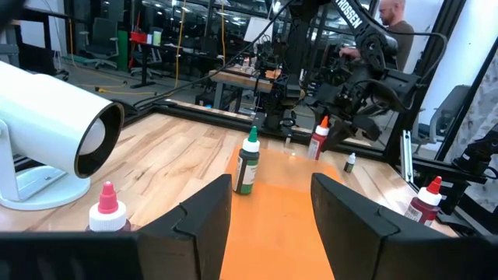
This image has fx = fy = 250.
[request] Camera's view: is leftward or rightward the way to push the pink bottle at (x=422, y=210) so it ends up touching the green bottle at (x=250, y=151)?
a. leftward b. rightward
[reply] a.
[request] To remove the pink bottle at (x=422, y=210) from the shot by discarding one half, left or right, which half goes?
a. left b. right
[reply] b.
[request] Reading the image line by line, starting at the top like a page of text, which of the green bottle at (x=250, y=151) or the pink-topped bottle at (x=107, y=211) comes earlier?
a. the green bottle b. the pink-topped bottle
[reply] a.
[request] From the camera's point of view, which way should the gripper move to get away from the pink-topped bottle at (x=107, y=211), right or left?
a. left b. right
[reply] b.
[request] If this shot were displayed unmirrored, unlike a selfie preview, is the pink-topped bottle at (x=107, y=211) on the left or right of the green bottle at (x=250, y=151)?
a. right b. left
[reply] b.
